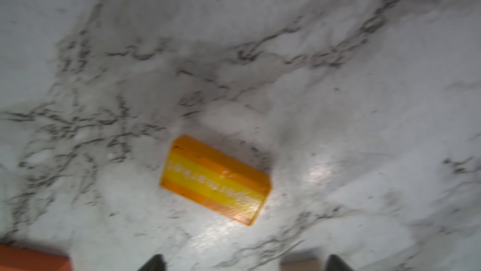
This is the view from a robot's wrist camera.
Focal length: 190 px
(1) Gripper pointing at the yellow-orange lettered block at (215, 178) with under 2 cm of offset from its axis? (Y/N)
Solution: N
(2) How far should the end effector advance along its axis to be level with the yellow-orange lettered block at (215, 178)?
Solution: ~2.4 cm
